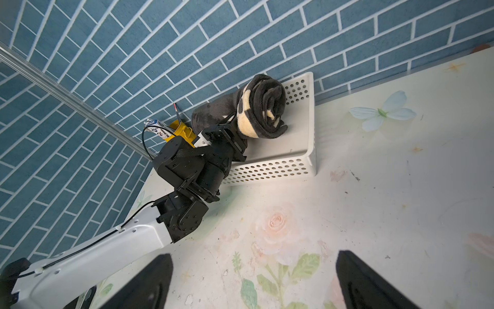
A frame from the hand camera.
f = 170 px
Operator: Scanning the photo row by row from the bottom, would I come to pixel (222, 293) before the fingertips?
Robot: Yes.
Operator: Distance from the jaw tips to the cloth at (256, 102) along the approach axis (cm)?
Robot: The cloth at (256, 102) is 29.9 centimeters ahead.
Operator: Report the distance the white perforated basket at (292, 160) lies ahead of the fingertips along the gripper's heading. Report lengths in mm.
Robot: That'd be 242 millimeters.
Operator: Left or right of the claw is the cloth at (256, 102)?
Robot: The cloth at (256, 102)? right.
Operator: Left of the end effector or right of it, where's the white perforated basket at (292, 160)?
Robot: Right, that's it.
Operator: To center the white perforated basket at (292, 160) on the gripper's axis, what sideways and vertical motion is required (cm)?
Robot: It's 8.5 centimeters to the right and 6.8 centimeters down.
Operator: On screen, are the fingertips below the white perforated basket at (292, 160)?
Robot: Yes.
